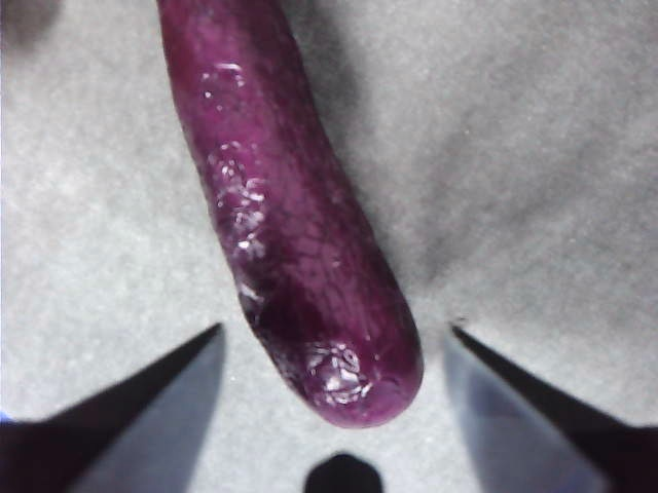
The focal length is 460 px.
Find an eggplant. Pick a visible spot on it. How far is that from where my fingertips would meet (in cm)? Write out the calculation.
Where the fingertips would meet: at (336, 334), depth ≈ 13.4 cm
Eggplant: at (323, 302), depth ≈ 12.1 cm
Forward = object depth - fingertip depth = 12.1 - 13.4 = -1.3 cm
Right of the fingertips ≈ -0.4 cm
Down from the fingertips ≈ -1.1 cm
Distance = sqrt(forward^2 + right^2 + down^2) = sqrt((-1.3)^2 + (-0.4)^2 + (-1.1)^2) = 1.7 cm
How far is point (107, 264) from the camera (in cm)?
17.5
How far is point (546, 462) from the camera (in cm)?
8.2
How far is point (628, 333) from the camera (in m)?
0.141
